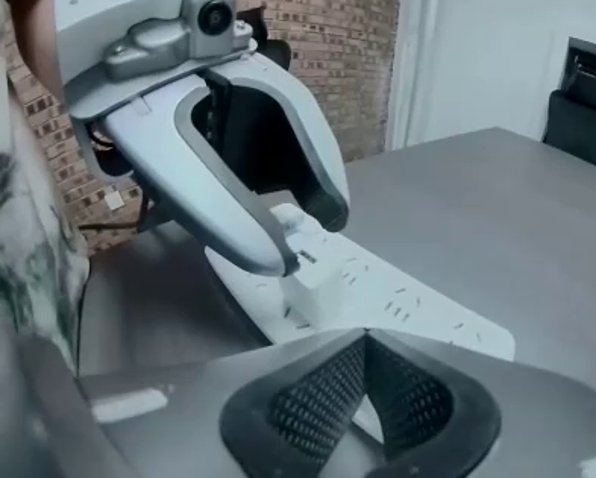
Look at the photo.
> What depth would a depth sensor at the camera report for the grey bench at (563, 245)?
Roughly 15.0 centimeters from the viewpoint.
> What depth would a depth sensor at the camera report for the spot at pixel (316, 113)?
Roughly 11.3 centimeters from the viewpoint.
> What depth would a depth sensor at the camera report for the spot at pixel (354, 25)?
Roughly 118.6 centimeters from the viewpoint.
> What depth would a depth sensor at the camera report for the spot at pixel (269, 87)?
Roughly 10.7 centimeters from the viewpoint.
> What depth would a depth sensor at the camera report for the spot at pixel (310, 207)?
Roughly 11.7 centimeters from the viewpoint.
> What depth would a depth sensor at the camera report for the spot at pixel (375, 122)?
Roughly 178.7 centimeters from the viewpoint.
